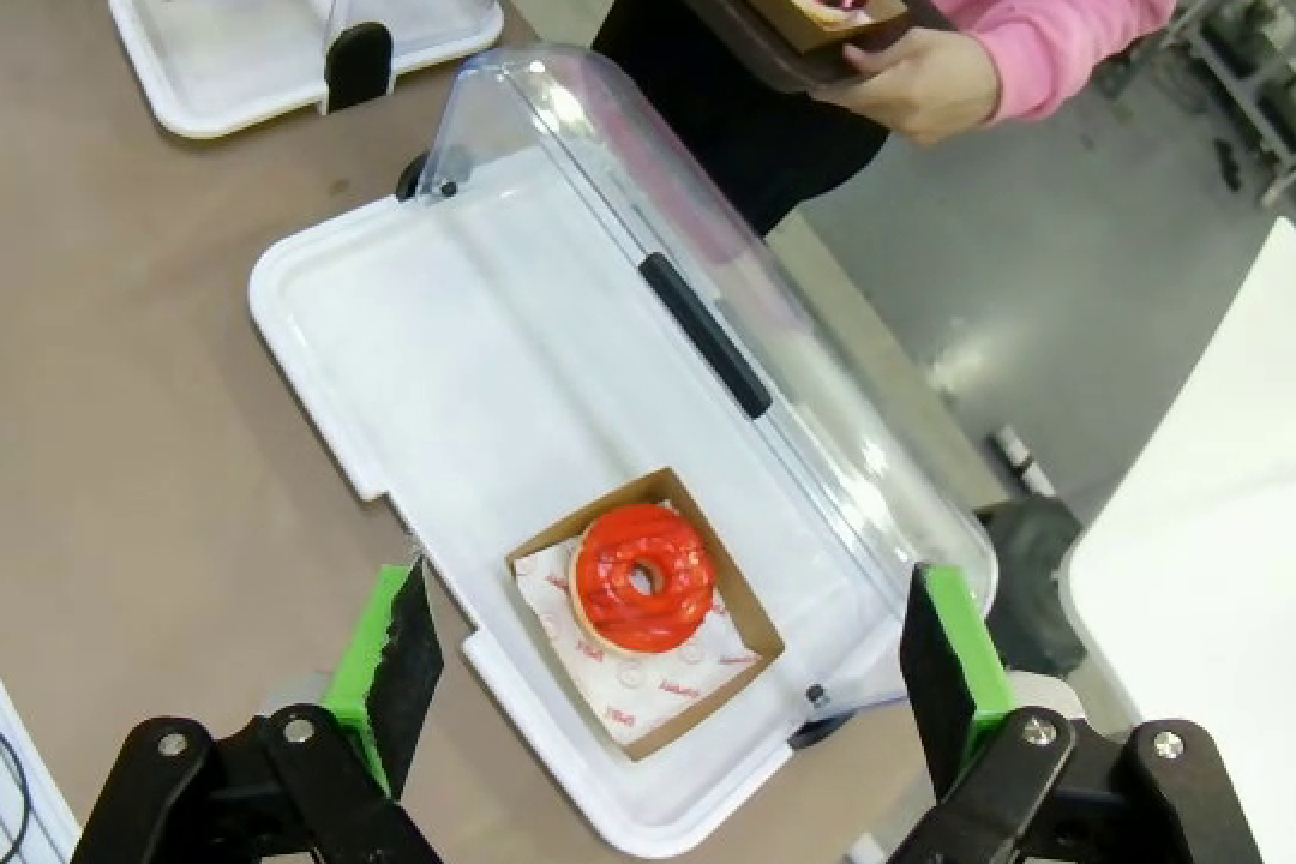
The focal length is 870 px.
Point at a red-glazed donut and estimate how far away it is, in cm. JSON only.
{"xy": [646, 541], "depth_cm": 52.4}
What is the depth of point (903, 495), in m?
0.43
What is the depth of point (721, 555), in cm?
54.9
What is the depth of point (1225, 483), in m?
0.88
